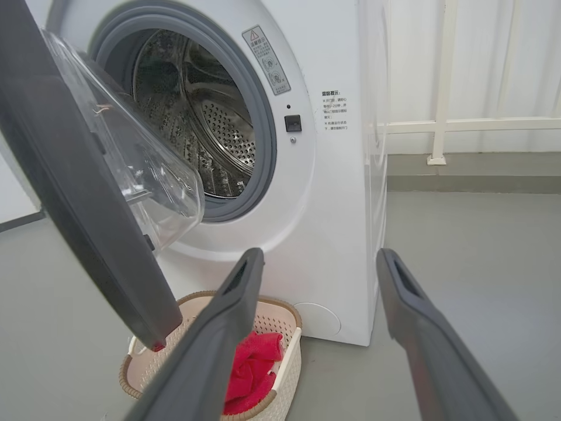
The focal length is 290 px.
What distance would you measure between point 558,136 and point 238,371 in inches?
55.77

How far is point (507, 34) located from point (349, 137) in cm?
102.0

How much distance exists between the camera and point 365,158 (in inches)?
14.51

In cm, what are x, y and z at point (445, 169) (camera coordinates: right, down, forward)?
(65.8, -16.6, 109.4)

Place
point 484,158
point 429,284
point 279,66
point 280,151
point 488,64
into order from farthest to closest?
point 484,158, point 488,64, point 429,284, point 280,151, point 279,66

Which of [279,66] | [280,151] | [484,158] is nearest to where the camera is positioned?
[279,66]

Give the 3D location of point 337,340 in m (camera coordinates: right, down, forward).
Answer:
(0.113, 0.258, 0.564)

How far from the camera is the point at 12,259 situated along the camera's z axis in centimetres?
128.1

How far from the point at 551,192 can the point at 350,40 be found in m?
1.128

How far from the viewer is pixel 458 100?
104.7 cm

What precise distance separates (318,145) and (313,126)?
0.087 ft

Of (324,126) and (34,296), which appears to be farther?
(34,296)

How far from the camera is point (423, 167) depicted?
1113 millimetres

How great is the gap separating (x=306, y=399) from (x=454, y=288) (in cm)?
42.8

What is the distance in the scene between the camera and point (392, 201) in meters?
1.089

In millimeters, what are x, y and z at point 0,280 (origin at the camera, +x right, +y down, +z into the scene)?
(-1046, 264, 1140)

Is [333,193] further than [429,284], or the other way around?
[429,284]

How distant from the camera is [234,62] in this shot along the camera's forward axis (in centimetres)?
37.2

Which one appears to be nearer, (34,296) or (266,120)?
(266,120)

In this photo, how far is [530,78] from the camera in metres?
0.923

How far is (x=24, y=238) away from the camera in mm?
1445

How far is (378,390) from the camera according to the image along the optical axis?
0.491 metres

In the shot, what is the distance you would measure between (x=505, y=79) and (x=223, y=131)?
39.40 inches
